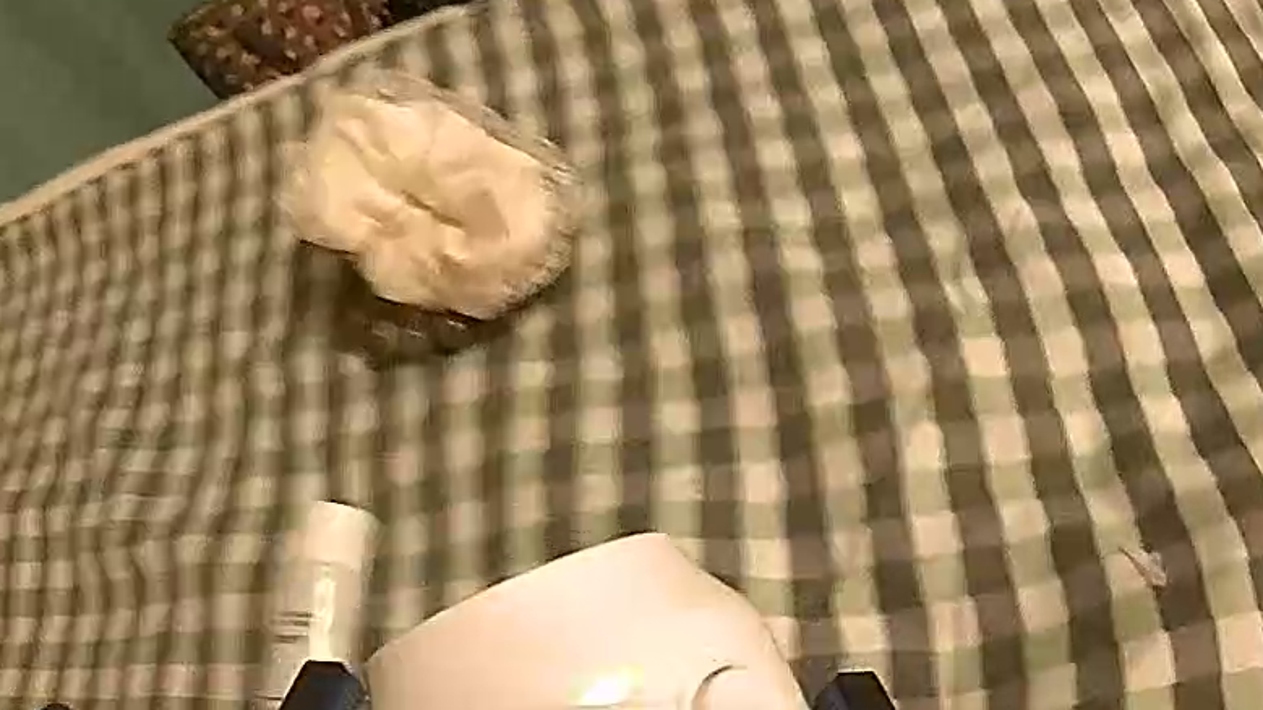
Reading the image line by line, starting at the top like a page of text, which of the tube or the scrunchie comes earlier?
the scrunchie
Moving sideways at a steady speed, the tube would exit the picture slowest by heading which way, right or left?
right
